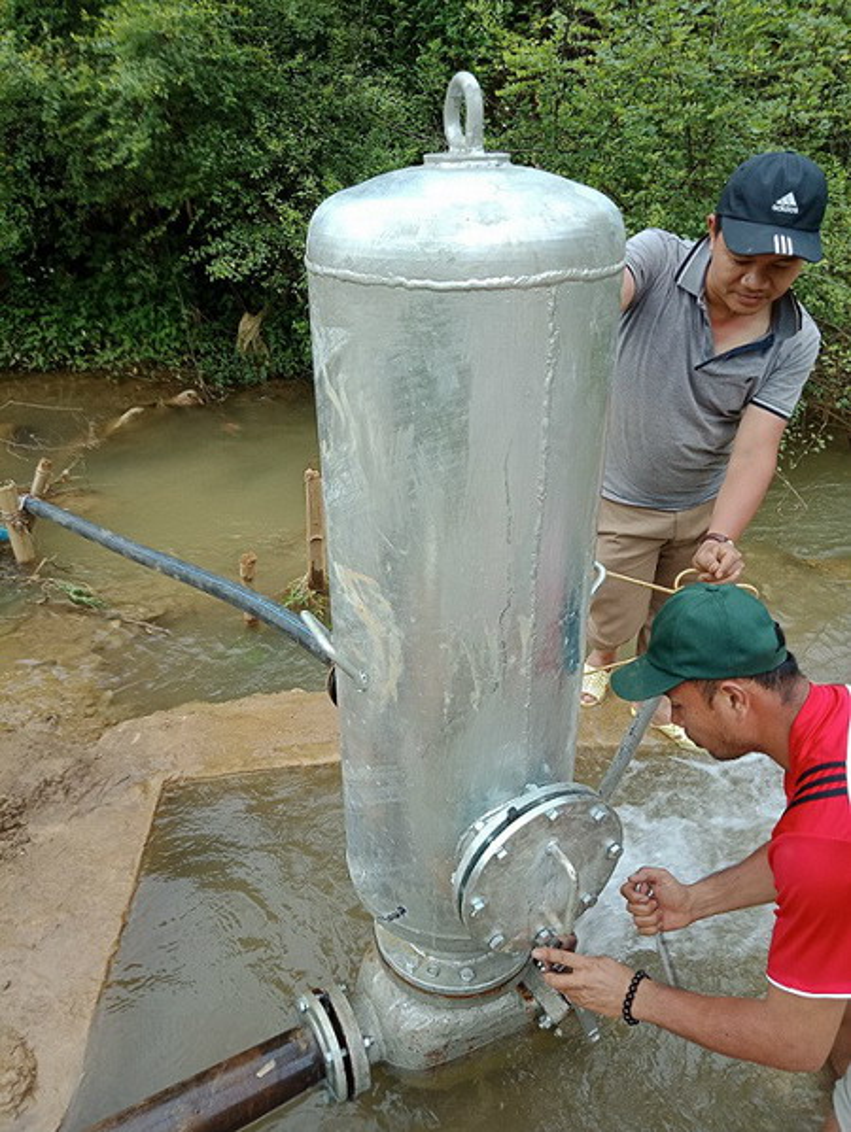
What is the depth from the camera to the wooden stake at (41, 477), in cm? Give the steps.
Opposite edges: (47, 458), (36, 498)
Actual span across the line of sight: about 25.4 cm
Span in pixels = sqrt((47 - 36)^2 + (498 - 458)^2) = 41 px
Focal length: about 860 px
Depth = focal length * actual span / span in pixels = 860 * 25.4 / 41 = 532.8 cm
